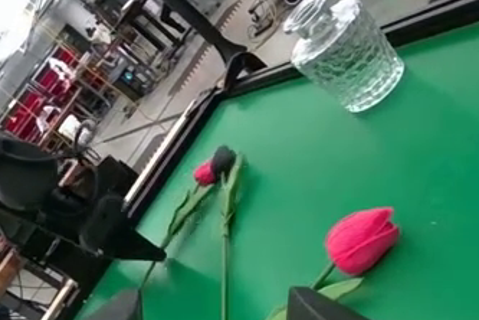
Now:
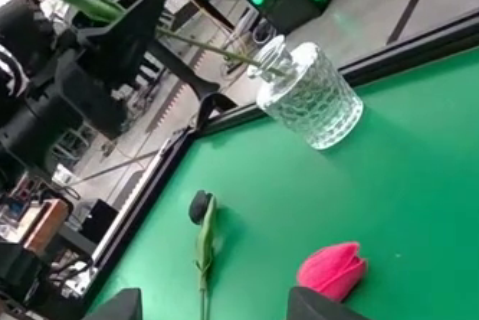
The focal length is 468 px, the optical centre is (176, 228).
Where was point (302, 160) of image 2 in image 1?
[335, 123]
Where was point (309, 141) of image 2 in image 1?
[344, 103]
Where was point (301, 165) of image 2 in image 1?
[333, 127]
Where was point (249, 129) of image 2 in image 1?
[279, 90]
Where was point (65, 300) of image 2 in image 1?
[85, 258]
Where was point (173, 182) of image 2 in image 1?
[197, 144]
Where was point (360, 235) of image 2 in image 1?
[395, 200]
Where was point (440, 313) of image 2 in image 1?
[477, 283]
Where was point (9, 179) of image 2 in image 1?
moved
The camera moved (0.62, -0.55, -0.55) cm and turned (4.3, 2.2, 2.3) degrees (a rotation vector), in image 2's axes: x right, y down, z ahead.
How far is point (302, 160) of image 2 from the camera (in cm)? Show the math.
Match in image 1: (335, 123)
Lens distortion: small
Corrected for the turn = (335, 123) rotated by (-4.3, -2.2, -2.3) degrees = (310, 155)
Disparity in x = 310 - 302 = 8 px, too small to triangulate
Depth: about 48.2 cm
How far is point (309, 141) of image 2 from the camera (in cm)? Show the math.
Match in image 1: (344, 103)
Lens distortion: small
Corrected for the turn = (344, 103) rotated by (-4.3, -2.2, -2.3) degrees = (317, 135)
Disparity in x = 317 - 309 = 8 px, too small to triangulate
Depth: about 45.5 cm
